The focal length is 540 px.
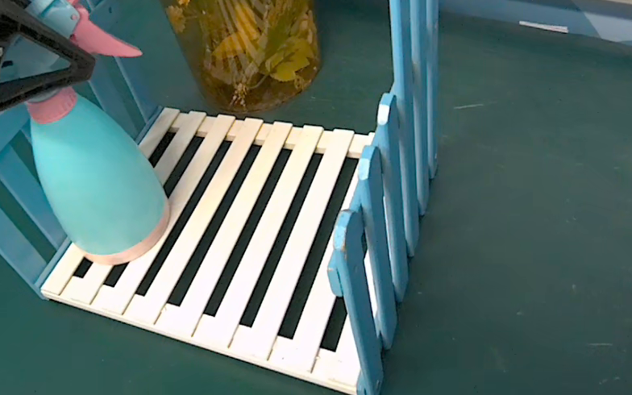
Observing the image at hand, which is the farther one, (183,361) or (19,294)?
(19,294)

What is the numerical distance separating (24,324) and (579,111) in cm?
51.9

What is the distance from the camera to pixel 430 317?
1.305 ft

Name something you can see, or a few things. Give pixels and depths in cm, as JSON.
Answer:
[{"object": "amber vase", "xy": [245, 14], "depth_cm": 48.1}, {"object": "light blue bottle", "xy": [95, 181], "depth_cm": 39.6}]

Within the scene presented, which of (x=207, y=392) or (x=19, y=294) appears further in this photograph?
(x=19, y=294)

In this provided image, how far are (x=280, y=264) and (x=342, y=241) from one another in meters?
0.184

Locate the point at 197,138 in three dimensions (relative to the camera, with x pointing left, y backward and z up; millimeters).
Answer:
(122, -540, 56)

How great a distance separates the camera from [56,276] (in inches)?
17.96

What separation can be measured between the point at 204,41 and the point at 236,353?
10.62 inches

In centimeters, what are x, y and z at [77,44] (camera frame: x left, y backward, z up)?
(14.8, -32.3, 8.8)

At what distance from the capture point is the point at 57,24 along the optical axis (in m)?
0.311

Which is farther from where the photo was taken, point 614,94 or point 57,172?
point 614,94

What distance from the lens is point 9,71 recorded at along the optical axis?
30.2cm

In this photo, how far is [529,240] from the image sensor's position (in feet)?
1.399

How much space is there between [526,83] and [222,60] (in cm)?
29.3

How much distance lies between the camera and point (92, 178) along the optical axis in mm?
394

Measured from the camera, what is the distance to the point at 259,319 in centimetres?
40.5

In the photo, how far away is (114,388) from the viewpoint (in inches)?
15.70
